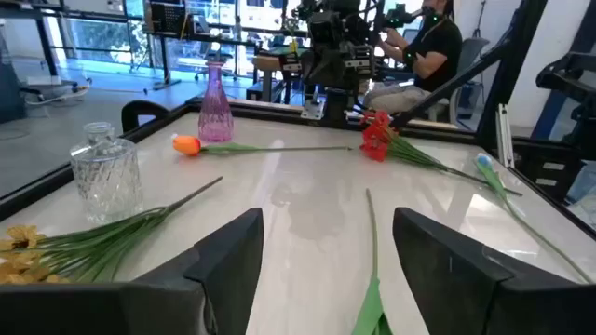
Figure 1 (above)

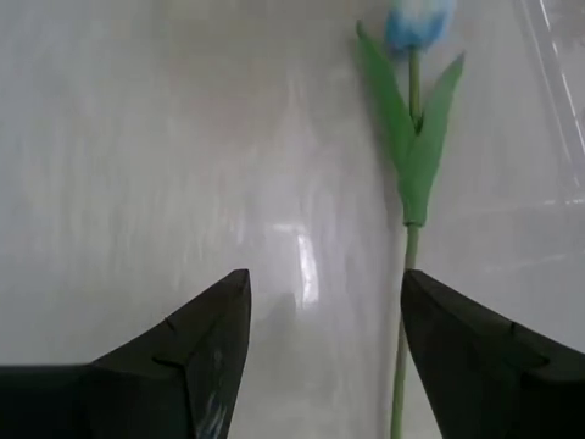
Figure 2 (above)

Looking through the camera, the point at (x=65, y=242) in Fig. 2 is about 15.7 cm away.
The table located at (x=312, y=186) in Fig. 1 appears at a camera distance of 46.5 cm.
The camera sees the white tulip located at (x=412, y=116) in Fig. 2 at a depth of 20.0 cm.
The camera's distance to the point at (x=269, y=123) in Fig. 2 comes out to 18.9 cm.
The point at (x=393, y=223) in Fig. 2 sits 19.2 cm from the camera.
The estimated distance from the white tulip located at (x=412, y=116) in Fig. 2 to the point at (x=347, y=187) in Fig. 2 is 5.1 cm.
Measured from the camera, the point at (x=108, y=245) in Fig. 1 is 28.4 cm away.
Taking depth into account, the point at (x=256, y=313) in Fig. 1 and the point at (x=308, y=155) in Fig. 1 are 35.6 cm apart.
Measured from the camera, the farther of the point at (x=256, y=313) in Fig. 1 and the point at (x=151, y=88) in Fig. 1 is the point at (x=151, y=88) in Fig. 1.
